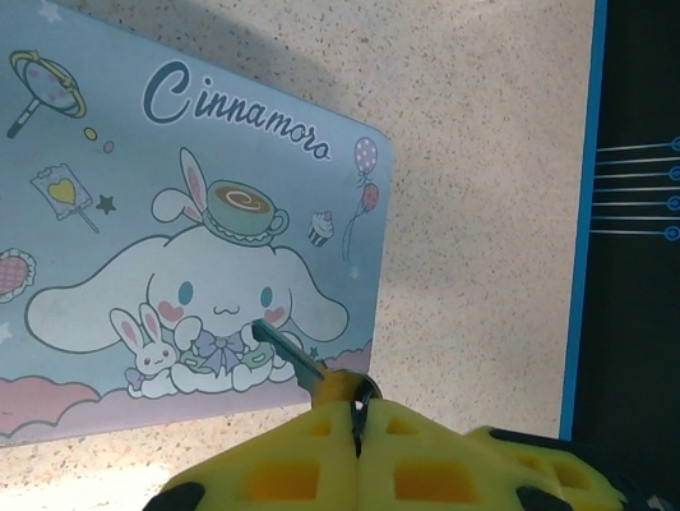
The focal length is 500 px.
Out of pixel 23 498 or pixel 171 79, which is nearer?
pixel 171 79

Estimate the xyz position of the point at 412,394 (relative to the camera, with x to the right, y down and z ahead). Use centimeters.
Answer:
(5.8, 10.9, 39.3)

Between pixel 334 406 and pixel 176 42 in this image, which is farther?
pixel 176 42

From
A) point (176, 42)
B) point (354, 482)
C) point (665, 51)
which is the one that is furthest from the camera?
point (665, 51)

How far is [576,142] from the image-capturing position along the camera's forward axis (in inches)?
23.15

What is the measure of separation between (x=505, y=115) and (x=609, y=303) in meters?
0.316

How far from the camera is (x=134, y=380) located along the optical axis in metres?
0.166

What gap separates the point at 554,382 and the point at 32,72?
1.951ft

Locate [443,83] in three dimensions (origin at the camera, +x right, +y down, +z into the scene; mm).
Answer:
(84, -140, 399)

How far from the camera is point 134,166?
0.161m

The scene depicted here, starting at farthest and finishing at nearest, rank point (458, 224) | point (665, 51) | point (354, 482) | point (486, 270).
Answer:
1. point (665, 51)
2. point (486, 270)
3. point (458, 224)
4. point (354, 482)

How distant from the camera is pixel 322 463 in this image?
7.0cm

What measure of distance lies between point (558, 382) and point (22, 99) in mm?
603

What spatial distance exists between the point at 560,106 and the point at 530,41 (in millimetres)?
95

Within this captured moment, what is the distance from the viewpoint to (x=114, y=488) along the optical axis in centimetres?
23.7

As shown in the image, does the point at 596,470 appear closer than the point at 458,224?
Yes

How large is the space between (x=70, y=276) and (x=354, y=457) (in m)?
0.118

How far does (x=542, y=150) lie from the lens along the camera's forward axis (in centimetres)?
53.0

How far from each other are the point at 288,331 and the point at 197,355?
4.2cm

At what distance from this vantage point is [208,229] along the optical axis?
7.10 inches

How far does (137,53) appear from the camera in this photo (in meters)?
0.159

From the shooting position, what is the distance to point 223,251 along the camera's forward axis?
0.186m

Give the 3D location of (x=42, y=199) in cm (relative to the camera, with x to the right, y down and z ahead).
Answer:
(-8.6, -1.6, 14.4)
